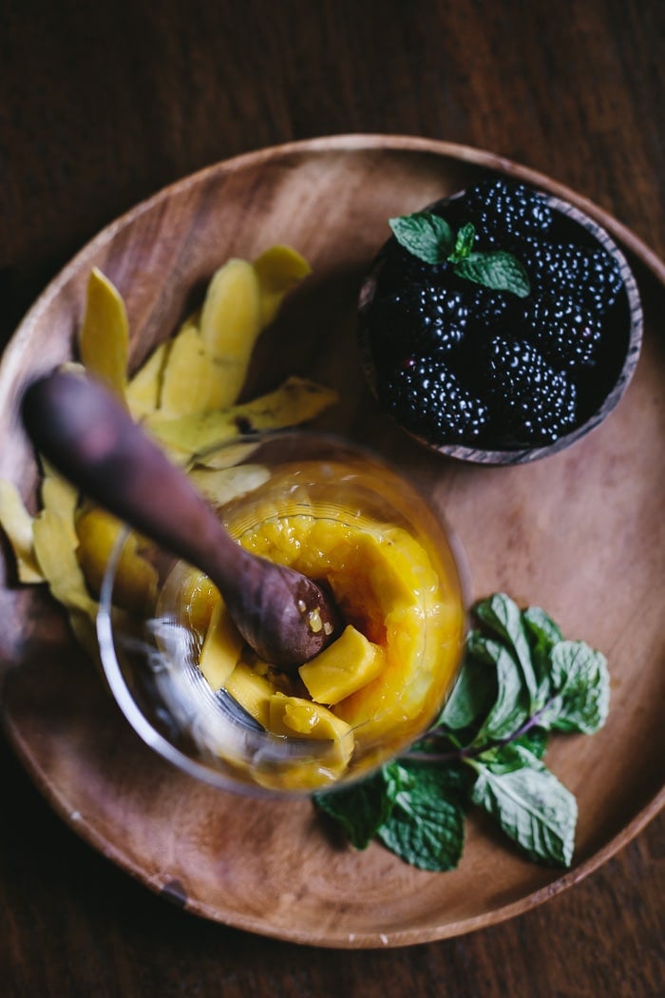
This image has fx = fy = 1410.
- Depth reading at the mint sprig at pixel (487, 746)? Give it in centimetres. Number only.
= 39.3
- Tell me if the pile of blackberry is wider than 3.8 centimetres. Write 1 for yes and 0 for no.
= 1
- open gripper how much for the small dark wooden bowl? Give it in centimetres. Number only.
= 7.2
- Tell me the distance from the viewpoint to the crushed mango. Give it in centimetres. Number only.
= 33.9
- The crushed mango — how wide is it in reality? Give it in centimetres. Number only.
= 7.5
